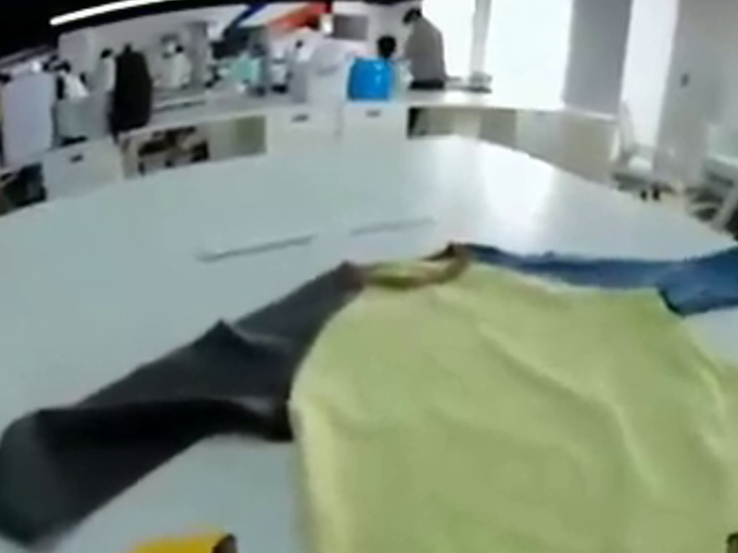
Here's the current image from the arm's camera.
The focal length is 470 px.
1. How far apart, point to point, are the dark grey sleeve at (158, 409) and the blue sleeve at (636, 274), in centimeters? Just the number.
46.4
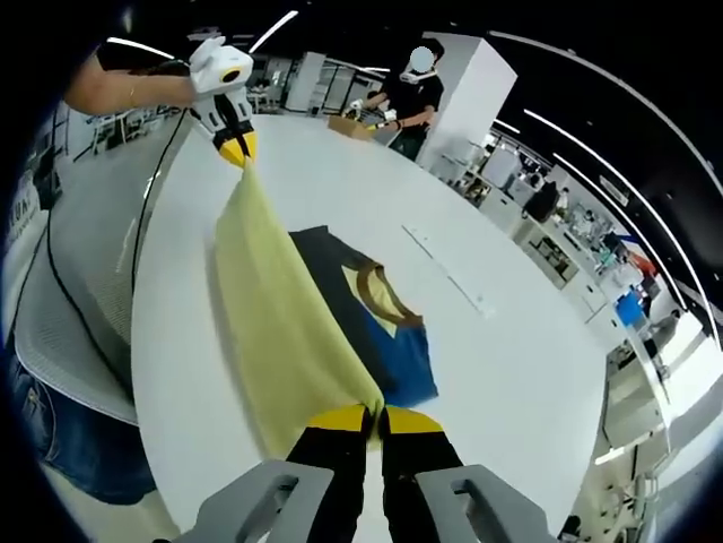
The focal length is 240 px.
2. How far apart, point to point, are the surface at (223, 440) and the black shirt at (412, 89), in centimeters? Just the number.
180.1
